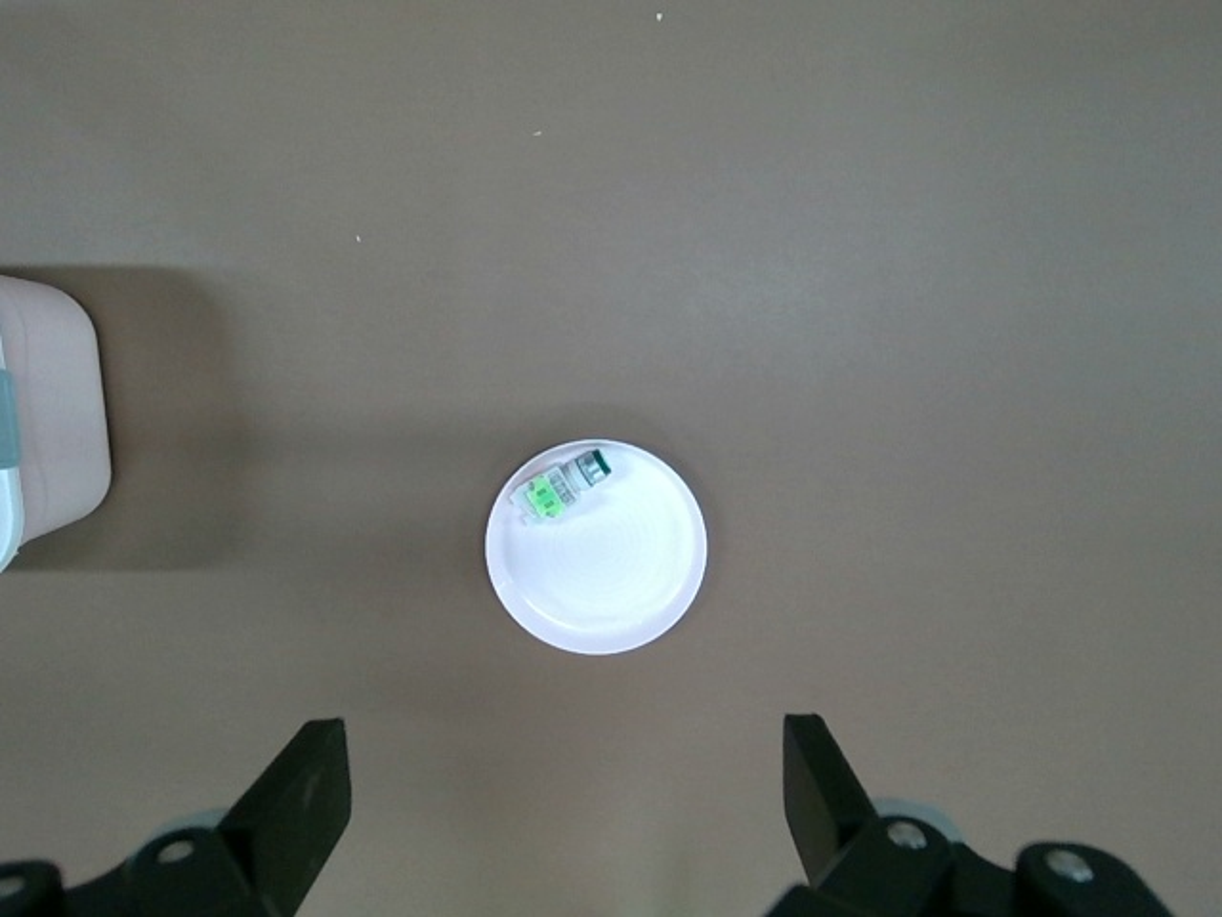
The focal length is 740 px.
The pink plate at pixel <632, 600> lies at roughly 63.7 cm from the camera.
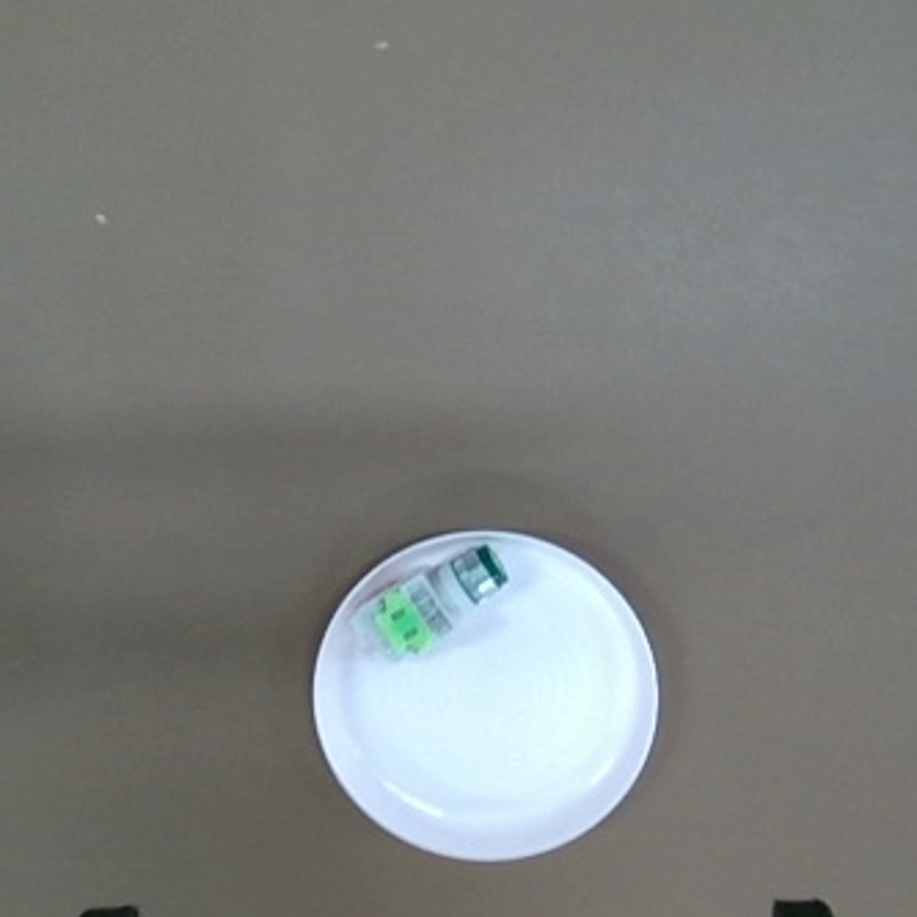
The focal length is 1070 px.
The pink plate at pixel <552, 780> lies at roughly 59.4 cm from the camera.
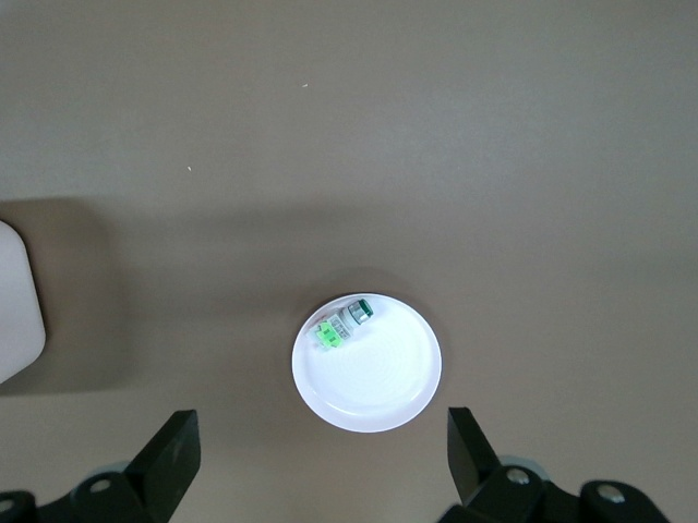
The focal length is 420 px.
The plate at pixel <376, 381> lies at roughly 54.0 cm from the camera.
